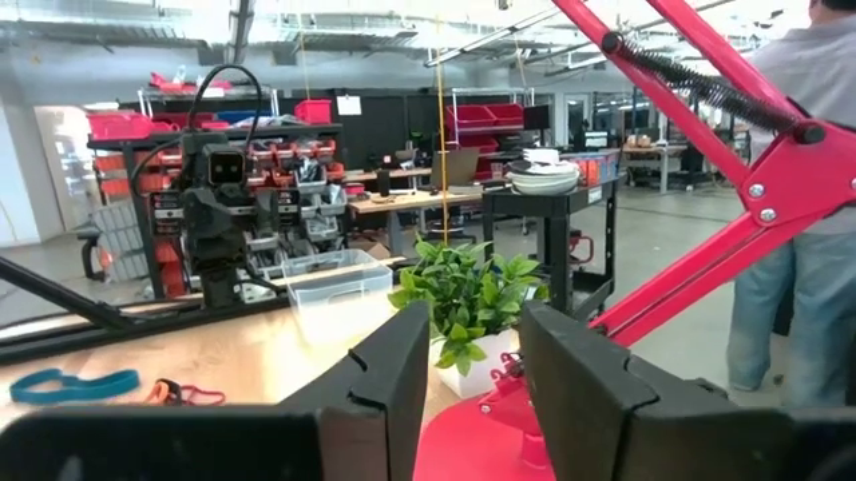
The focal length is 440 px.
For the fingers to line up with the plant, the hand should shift 28 mm right.
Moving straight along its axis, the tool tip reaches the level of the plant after 260 mm.
